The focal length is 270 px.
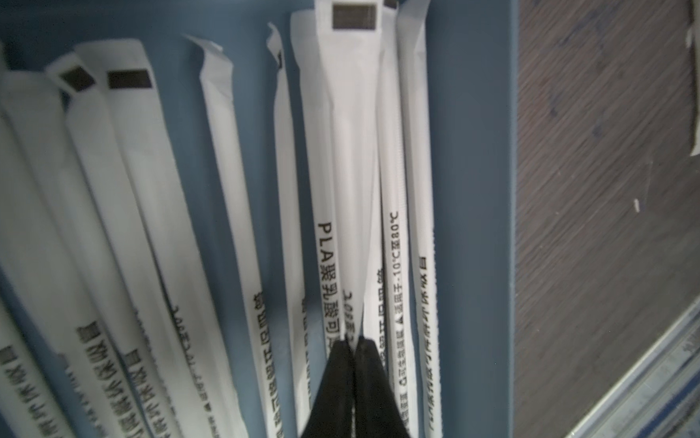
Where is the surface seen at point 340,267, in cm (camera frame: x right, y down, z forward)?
(-0.3, 1.5, 9.1)

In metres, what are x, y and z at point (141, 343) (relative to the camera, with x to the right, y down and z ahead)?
(-0.070, 0.039, 0.090)

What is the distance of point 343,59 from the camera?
0.246ft

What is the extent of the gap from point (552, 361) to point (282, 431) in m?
0.155

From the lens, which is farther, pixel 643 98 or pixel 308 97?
pixel 643 98

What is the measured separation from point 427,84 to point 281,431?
0.139m

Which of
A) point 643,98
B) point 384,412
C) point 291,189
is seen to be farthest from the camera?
point 643,98

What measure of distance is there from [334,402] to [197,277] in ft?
0.190

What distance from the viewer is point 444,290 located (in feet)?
0.355

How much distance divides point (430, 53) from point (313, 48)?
0.038 metres

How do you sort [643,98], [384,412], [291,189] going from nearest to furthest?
[384,412], [291,189], [643,98]

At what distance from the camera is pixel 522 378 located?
0.159 metres

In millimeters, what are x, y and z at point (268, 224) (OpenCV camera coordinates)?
(-29, 2, 93)

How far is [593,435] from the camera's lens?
0.189 meters

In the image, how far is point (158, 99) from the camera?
0.073m

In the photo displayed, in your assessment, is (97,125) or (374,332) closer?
(97,125)

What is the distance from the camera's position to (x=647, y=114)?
132 mm

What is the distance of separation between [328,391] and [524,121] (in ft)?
0.412

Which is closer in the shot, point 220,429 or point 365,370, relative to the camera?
point 365,370

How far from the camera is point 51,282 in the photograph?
3.05 inches

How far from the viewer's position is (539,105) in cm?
11.6

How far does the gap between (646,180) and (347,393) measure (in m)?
0.186

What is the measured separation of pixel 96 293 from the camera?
8.2 cm
